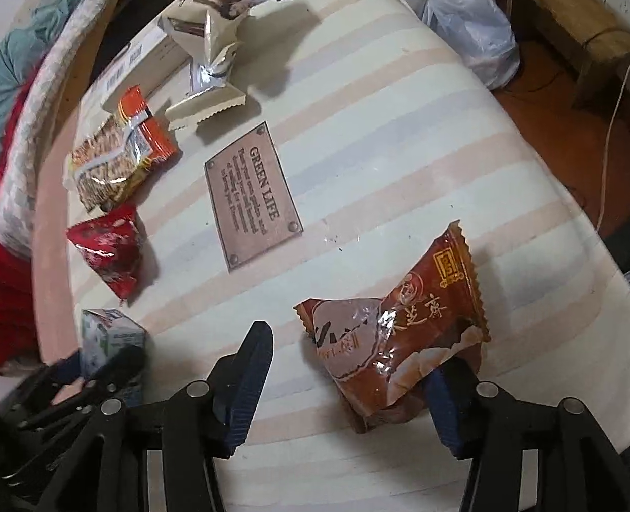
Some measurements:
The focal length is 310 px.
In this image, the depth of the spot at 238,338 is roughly 158 millimeters.
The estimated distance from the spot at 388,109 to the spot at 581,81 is 562 millimeters.
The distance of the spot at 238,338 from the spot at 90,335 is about 110 millimeters.
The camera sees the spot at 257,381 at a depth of 97 millimeters.
